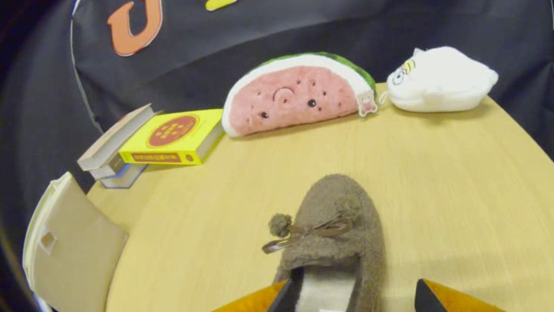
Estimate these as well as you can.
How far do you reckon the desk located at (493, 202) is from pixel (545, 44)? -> 77.3cm
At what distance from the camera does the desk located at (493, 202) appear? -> 19.9cm
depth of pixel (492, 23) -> 40.9cm
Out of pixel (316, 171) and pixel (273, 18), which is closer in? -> pixel (316, 171)
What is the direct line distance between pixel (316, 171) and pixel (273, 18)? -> 56.0cm
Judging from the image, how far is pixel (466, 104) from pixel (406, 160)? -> 17.3cm
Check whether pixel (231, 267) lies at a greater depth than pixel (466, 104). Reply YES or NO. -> NO
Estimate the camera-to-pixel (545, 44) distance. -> 34.2cm
